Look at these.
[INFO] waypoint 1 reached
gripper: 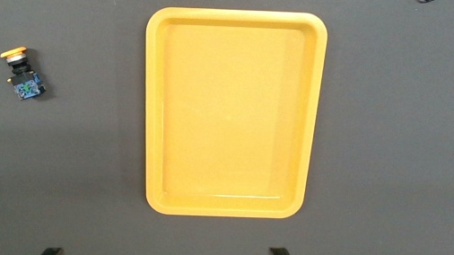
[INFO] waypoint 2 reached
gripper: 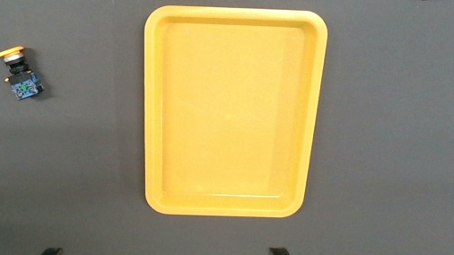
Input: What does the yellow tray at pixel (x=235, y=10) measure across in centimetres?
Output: 26.5 cm.
